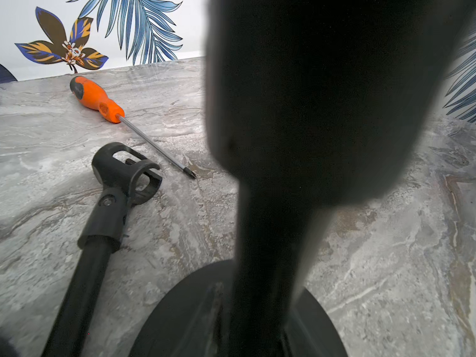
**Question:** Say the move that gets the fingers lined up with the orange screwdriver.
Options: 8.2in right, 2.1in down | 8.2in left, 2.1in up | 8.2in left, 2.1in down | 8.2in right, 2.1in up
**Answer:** 8.2in left, 2.1in up

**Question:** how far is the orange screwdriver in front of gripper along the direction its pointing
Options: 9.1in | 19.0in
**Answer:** 9.1in

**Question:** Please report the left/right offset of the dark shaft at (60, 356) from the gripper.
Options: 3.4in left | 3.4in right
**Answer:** 3.4in left

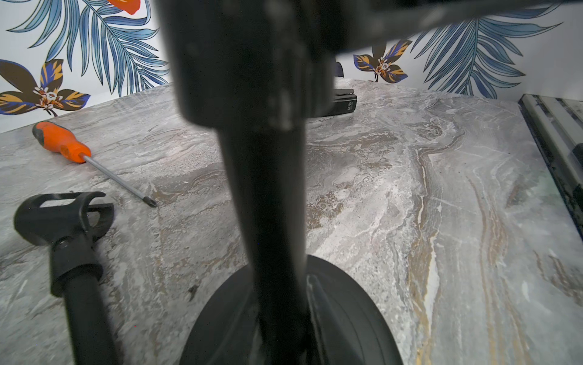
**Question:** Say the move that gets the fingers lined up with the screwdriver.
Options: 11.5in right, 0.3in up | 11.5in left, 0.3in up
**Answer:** 11.5in left, 0.3in up

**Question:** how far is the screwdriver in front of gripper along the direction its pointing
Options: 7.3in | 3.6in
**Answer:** 7.3in

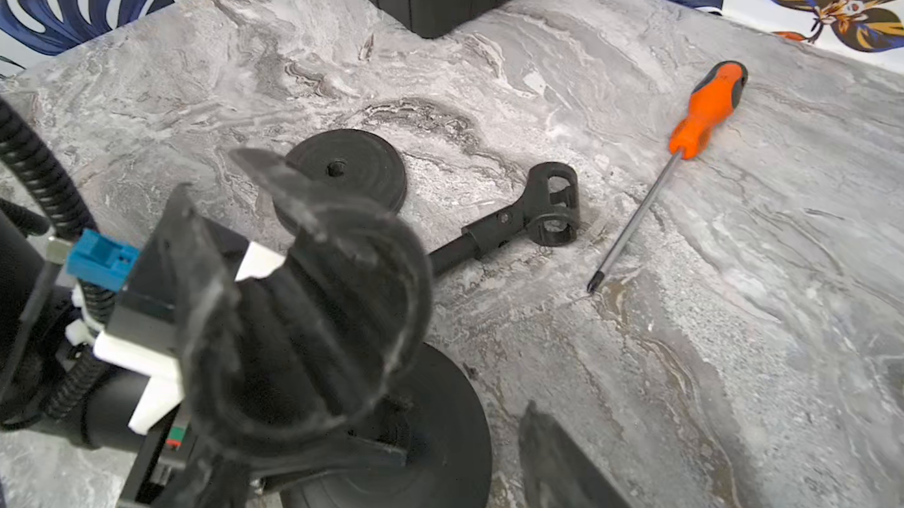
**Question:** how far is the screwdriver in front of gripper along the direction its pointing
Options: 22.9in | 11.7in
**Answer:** 11.7in

